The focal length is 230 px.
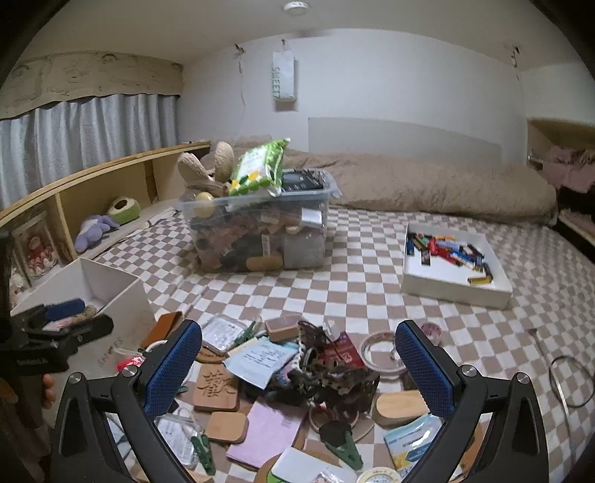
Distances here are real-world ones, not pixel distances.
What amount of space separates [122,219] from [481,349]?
120.0 cm

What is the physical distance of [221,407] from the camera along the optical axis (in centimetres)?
23.0

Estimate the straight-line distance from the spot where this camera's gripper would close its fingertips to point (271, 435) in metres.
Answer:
0.19

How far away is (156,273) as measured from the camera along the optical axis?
1.764 feet

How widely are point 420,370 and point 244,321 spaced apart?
360 mm

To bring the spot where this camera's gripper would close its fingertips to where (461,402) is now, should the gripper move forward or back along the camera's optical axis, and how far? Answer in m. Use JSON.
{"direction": "back", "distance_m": 0.080}

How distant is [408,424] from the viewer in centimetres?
19.6

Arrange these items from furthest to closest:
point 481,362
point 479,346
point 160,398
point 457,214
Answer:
point 457,214 → point 479,346 → point 481,362 → point 160,398

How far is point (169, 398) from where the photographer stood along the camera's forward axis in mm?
68

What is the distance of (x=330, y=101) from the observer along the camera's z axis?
1.00 m

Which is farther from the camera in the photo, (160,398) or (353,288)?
(353,288)

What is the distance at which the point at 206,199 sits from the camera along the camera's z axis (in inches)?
18.31

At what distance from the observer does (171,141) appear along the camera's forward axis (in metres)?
1.19

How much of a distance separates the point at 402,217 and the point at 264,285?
0.62 metres

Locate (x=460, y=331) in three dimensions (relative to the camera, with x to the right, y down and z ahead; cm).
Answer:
(29.3, 13.8, 32.6)

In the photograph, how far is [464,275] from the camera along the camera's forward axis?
46.7 cm

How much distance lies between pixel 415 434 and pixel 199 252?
22.84 inches

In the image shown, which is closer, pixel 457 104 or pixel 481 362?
pixel 481 362

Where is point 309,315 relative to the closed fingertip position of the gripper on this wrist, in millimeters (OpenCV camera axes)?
(18, 73, 280)

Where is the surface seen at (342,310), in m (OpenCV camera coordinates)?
(0.080, 0.101, 0.416)

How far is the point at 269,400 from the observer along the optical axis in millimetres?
245

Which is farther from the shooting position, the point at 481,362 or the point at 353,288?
the point at 353,288

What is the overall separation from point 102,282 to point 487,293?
32.05 inches

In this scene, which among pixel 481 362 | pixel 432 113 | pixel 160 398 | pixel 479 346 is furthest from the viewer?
pixel 432 113

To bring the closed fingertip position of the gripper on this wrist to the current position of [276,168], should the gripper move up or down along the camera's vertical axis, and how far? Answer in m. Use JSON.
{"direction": "up", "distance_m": 0.223}

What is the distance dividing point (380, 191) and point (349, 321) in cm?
65.4

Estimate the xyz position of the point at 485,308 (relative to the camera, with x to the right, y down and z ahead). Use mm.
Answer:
(395, 112, 362)
